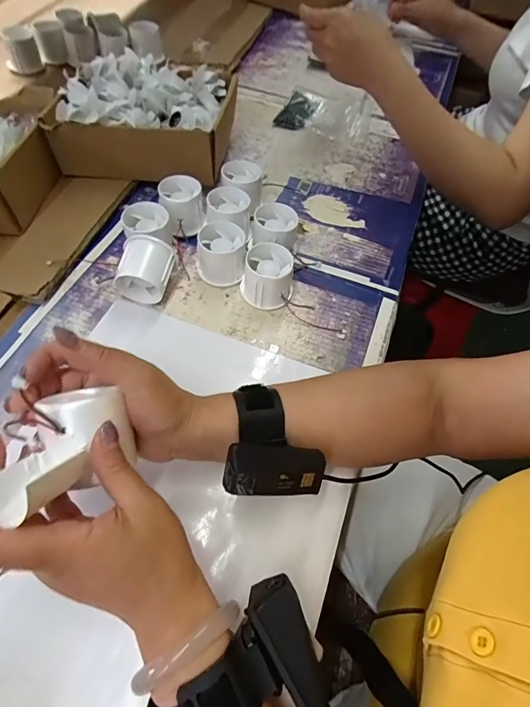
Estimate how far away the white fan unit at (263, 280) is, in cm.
42.6
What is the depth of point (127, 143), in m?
0.479
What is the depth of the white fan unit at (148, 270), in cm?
41.3
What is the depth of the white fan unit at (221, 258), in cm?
43.8
